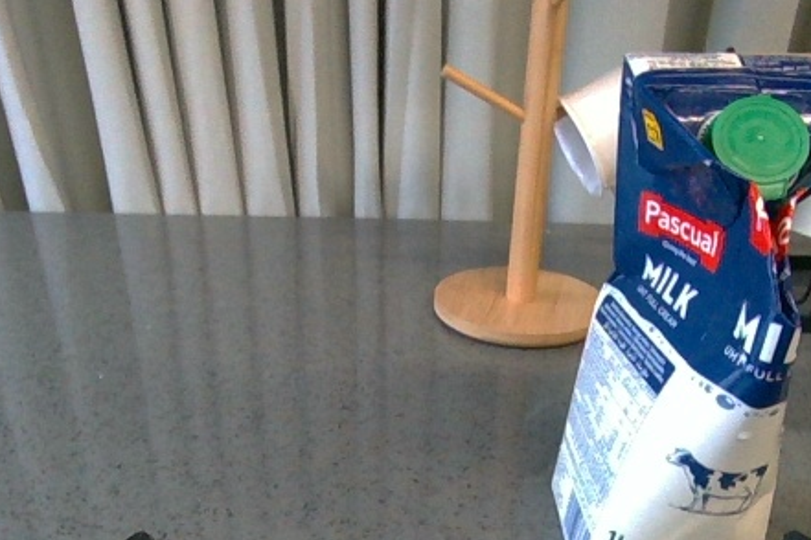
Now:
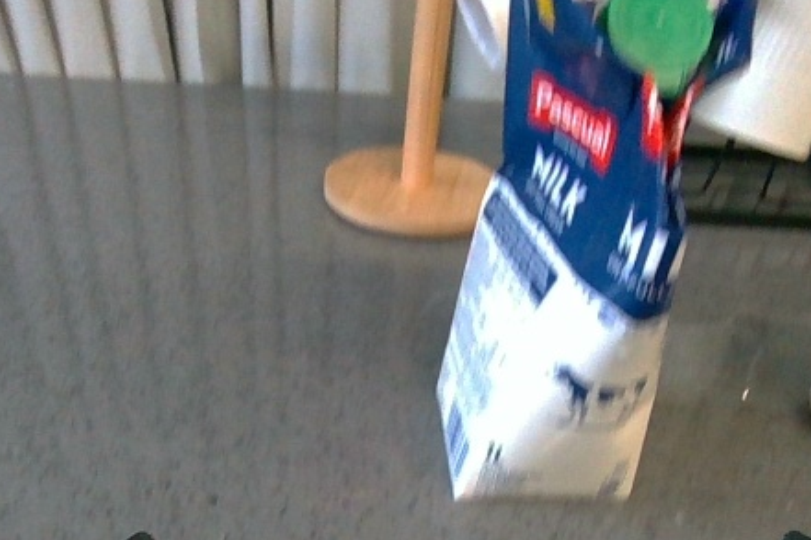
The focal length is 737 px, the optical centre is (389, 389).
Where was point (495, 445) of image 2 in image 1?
[616, 533]
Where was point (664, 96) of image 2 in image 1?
[769, 203]
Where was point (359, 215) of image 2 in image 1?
[468, 328]
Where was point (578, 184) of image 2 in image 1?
[689, 287]
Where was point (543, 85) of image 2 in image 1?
[651, 201]
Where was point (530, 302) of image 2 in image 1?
[647, 393]
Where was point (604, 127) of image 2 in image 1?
[711, 235]
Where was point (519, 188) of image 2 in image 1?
[631, 293]
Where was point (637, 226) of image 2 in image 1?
[750, 319]
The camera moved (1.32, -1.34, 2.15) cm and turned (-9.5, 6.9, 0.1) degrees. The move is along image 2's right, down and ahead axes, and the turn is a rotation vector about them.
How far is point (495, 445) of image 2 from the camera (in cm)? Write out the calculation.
Match in image 1: (616, 533)
Lens distortion: small
With the camera's turn undone = (616, 533) rotated by (9.5, -6.9, -0.1) degrees = (519, 406)
Disparity in y = 406 - 445 = -39 px
Pixels from centre = 406 - 389 = 17 px
Depth = (focal length * move down - pixels from centre * move ahead) / disparity = (737 * (-1.34) - 17 * 2.15) / (-39) = (-987.58 - 36.55) / (-39) = -1024.13 / (-39) = 26.3 cm
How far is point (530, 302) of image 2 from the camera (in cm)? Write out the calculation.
Match in image 1: (647, 393)
Lens distortion: small
With the camera's turn undone = (647, 393) rotated by (9.5, -6.9, -0.1) degrees = (553, 271)
Disparity in y = 271 - 302 = -31 px
Pixels from centre = 271 - 389 = -118 px
Depth = (focal length * move down - pixels from centre * move ahead) / disparity = (737 * (-1.34) - (-118) * 2.15) / (-31) = (-987.58 - (-253.7)) / (-31) = -733.88 / (-31) = 23.7 cm
